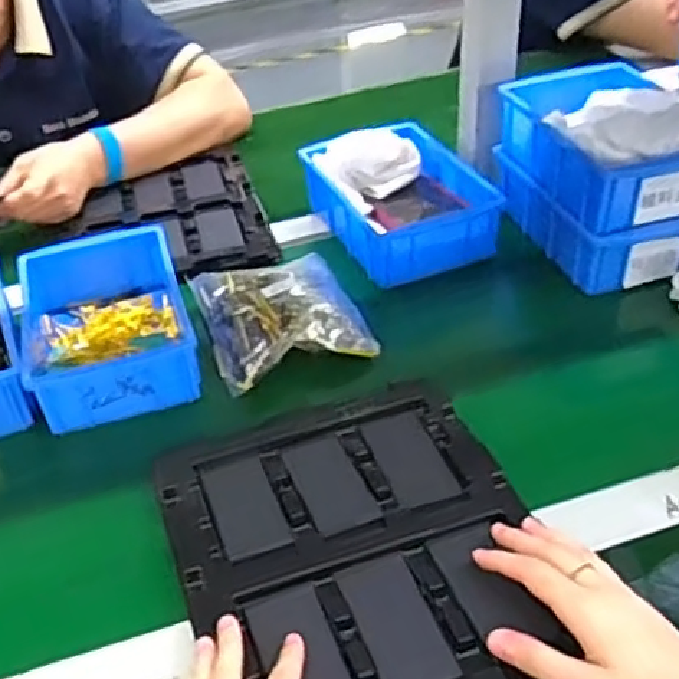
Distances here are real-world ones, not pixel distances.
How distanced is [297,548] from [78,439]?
26.3cm

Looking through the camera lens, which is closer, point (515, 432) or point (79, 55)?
point (515, 432)

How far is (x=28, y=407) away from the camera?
661 mm

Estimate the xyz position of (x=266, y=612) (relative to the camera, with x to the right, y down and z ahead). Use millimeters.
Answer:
(-44, 164, 494)

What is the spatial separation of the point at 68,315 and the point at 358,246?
0.286m

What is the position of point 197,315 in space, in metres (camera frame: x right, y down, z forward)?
(-0.128, -0.021, 0.750)

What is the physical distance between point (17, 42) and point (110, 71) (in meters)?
0.112

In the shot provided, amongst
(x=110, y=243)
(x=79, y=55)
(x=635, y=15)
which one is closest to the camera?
(x=110, y=243)

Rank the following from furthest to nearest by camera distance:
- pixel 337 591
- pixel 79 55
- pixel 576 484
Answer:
pixel 79 55, pixel 576 484, pixel 337 591

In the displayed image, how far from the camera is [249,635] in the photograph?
0.475 m

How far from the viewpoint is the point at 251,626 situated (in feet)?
1.597

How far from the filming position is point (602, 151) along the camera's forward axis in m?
0.744

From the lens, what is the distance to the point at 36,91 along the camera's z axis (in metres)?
1.041

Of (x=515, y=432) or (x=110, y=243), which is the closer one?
(x=110, y=243)

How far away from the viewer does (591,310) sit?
2.728ft

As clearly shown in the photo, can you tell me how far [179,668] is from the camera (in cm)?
48.0

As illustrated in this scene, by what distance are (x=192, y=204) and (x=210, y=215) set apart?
1.66 inches

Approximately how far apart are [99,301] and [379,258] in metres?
0.275

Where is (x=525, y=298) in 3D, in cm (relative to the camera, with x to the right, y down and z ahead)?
(19.1, -4.2, 87.8)

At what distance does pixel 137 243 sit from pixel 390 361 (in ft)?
1.113

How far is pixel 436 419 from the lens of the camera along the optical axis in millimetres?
621

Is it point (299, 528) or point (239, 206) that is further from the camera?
point (239, 206)

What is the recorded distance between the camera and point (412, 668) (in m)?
0.461
